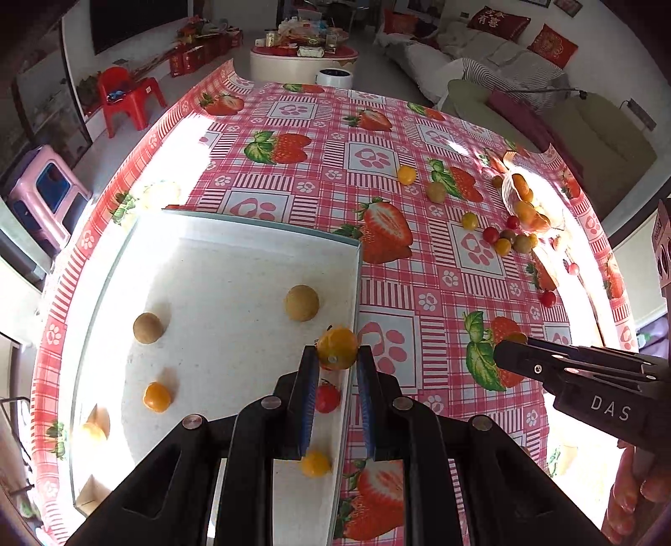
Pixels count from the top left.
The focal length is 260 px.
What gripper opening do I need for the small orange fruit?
0.7 inches
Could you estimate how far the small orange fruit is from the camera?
4.4 inches
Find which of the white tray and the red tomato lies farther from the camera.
the white tray
